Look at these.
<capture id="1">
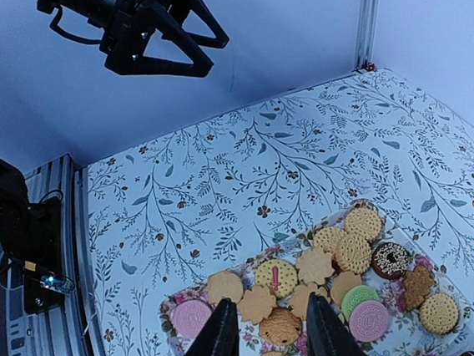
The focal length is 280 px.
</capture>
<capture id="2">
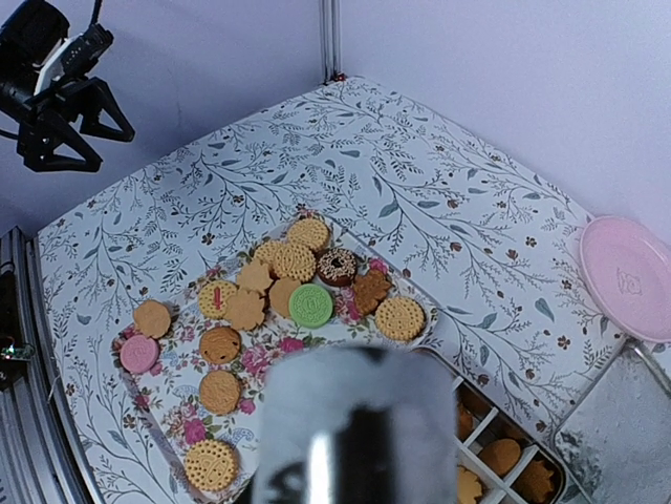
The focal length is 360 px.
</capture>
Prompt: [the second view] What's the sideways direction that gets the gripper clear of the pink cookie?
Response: Right.

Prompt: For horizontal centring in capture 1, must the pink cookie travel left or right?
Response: Left.

